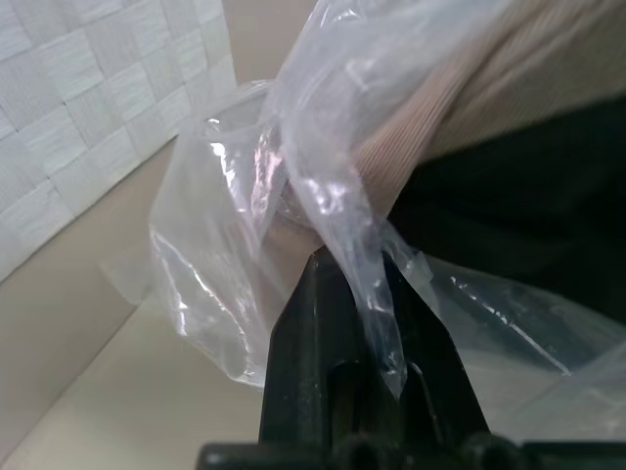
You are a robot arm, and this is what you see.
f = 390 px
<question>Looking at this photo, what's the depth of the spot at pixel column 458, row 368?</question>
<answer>6.4 cm</answer>
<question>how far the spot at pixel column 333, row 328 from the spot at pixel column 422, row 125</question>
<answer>4.3 cm</answer>
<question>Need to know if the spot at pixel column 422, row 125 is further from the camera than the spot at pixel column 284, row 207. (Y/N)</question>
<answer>N</answer>
